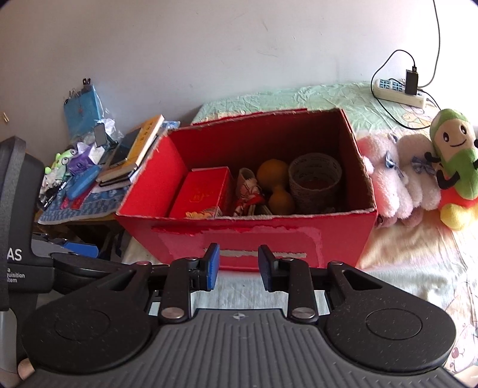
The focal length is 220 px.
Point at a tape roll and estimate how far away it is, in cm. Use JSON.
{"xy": [315, 177], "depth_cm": 32.1}
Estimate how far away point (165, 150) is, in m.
0.31
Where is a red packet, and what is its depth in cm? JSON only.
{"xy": [200, 192], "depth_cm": 31.6}
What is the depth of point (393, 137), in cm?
27.5
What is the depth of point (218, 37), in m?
0.49
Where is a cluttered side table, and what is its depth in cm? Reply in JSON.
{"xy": [80, 206], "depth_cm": 47.7}
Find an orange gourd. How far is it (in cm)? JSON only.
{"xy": [276, 185], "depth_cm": 29.7}
